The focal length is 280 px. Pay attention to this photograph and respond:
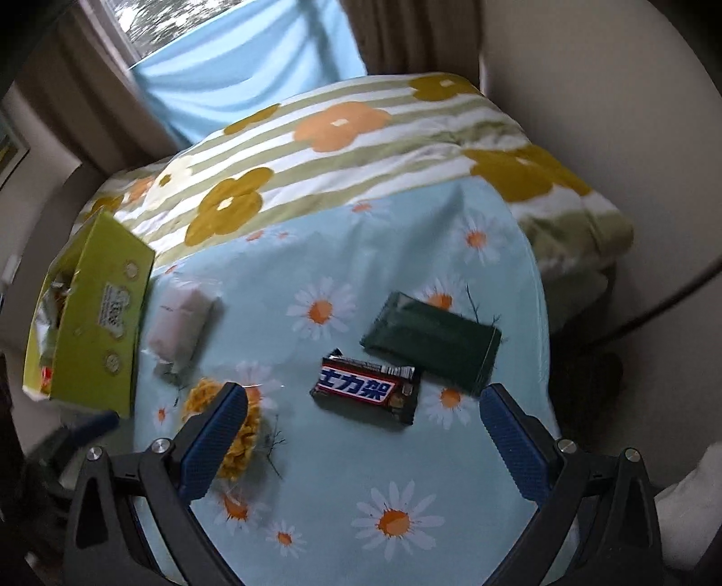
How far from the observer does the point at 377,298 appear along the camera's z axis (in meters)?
0.227

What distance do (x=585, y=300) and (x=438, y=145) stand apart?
481 mm

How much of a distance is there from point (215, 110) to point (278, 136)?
2.454 feet

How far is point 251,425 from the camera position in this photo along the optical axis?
0.616 feet

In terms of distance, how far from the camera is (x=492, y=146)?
1.660 ft

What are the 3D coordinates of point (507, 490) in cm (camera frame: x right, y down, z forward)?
(10.1, 12.5, 13.9)

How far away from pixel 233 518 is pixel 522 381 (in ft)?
0.853

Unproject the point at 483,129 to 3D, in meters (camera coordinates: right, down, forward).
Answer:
(0.306, -0.449, 0.534)

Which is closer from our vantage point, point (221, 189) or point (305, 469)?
point (305, 469)

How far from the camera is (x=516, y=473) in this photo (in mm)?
73

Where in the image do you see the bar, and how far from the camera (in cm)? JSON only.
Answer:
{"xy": [366, 389], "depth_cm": 18.2}

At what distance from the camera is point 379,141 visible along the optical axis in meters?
0.613

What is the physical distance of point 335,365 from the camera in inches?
7.59

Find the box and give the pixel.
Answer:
(92,311)

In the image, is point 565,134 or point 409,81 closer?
point 565,134

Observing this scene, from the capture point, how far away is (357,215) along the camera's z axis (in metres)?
0.276

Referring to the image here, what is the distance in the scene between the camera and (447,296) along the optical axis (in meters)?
0.214

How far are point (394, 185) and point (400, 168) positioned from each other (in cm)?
9.3

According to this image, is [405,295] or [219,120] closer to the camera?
[405,295]

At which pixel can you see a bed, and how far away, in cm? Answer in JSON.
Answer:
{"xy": [361, 148], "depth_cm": 61.5}
